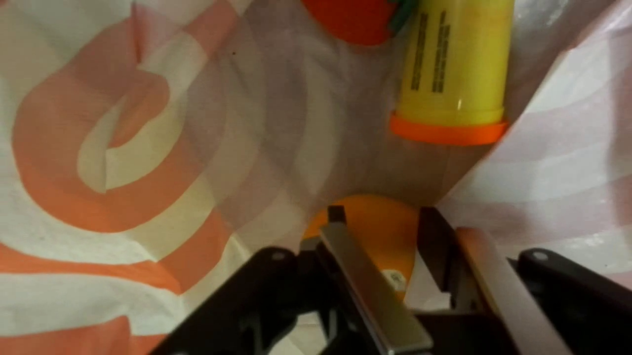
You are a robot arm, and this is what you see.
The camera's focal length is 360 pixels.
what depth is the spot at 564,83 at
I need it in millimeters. 146
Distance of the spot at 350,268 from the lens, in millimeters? 104
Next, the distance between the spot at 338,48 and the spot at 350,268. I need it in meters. 0.114
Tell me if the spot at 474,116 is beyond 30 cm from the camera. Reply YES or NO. NO
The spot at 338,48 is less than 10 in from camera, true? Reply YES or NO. YES
